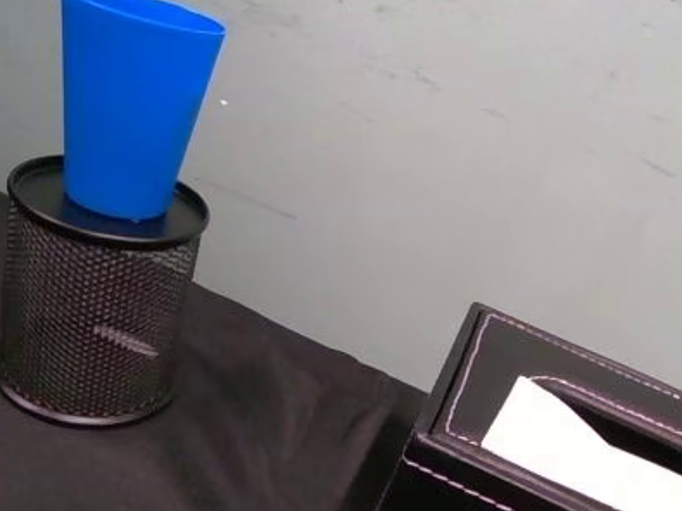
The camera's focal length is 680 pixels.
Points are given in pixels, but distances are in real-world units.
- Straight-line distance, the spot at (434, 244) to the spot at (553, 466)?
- distance from the spot at (434, 244) to the spot at (553, 466) is roughly 488 mm
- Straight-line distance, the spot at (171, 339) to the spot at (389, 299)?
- distance from the spot at (171, 339) to the spot at (389, 299) is roughly 443 mm
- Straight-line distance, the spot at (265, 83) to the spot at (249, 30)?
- distance from the spot at (265, 83) to the spot at (249, 30) is roughly 52 mm
